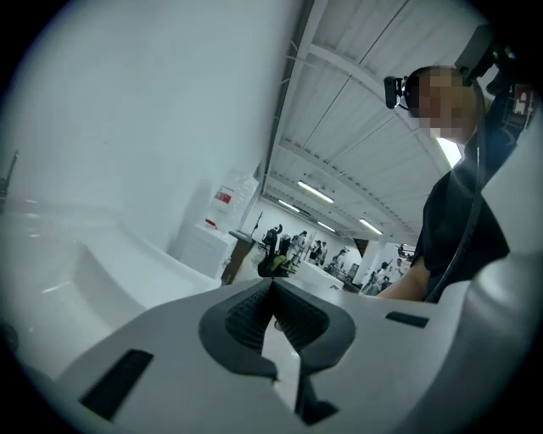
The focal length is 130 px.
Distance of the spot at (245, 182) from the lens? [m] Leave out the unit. 0.91
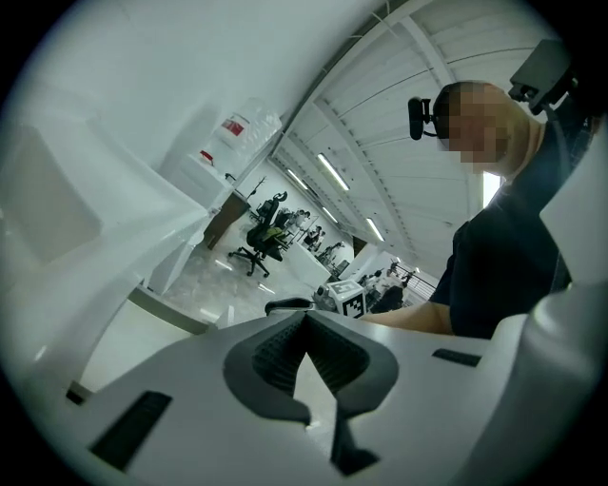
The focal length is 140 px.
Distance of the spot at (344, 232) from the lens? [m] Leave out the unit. 5.38
